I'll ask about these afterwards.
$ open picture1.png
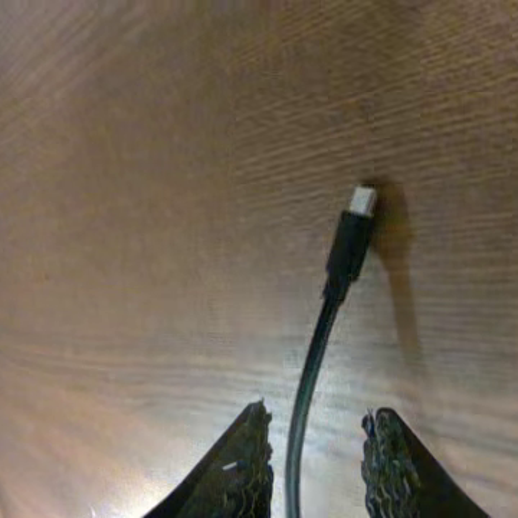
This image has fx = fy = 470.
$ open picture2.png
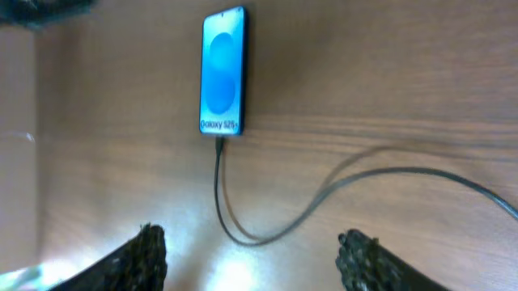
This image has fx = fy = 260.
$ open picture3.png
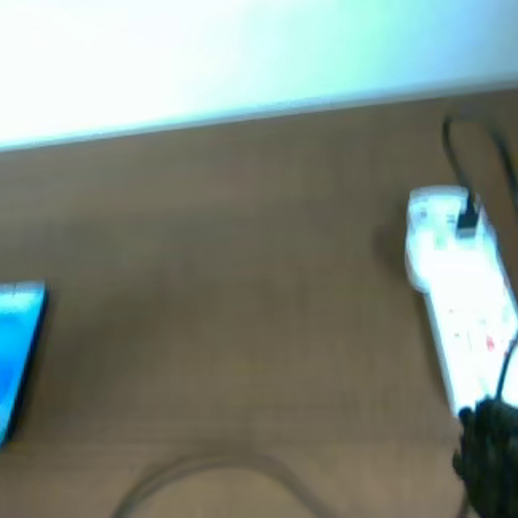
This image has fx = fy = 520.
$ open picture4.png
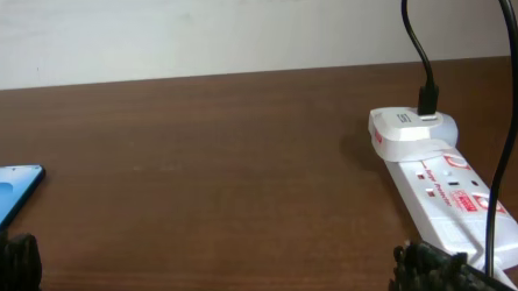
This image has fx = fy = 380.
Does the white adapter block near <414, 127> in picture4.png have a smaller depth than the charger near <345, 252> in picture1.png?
no
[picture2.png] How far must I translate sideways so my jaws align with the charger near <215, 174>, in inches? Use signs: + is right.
-2.3
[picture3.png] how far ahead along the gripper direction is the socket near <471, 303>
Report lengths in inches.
11.5
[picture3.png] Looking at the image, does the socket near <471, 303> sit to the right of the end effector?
yes
